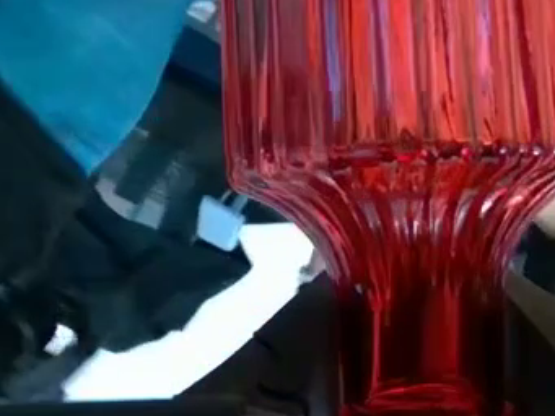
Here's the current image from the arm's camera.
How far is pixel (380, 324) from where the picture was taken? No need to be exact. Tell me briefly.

From the lens, pixel (380, 324) is about 3 in away.

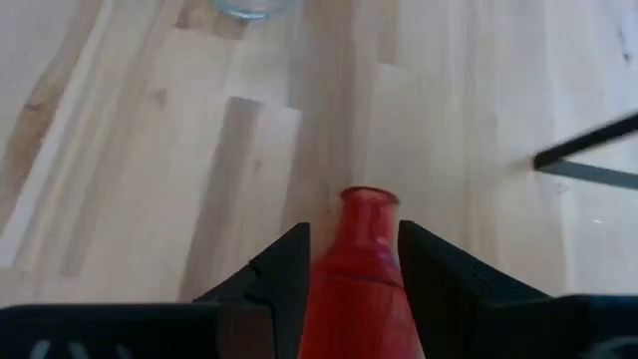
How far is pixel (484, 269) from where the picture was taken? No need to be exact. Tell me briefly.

From the lens, pixel (484, 269) is about 3 in away.

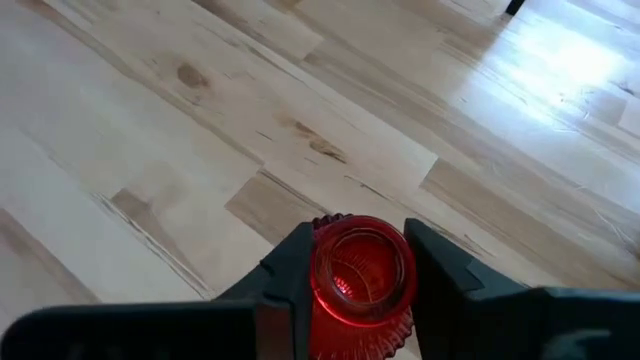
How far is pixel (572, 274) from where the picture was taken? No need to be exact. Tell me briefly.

From the lens, pixel (572, 274) is about 9 in away.

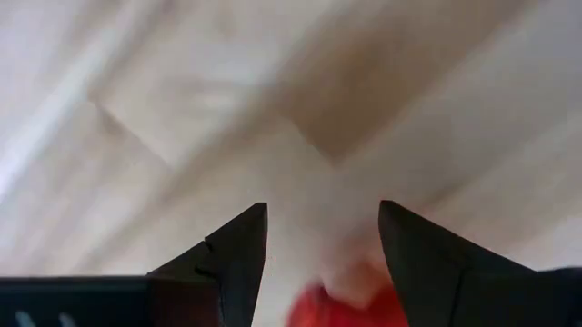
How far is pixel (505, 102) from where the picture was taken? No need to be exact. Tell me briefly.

From the lens, pixel (505, 102) is about 4 in away.

